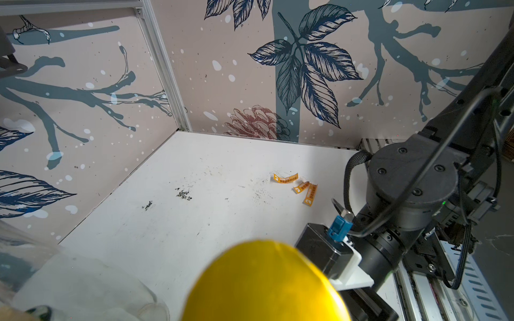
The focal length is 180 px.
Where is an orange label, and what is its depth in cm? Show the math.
Pixel: (291, 178)
Endpoints: (273, 178), (297, 178)
Size in pixels = 297 − 273 = 24 px
Physical size ≈ 6.8 cm
Depth = focal length × physical size ÷ size in pixels = 180 × 6.8 ÷ 24 = 51.0 cm
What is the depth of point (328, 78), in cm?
53.5
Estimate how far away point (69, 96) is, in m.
0.442
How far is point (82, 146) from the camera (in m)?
0.479
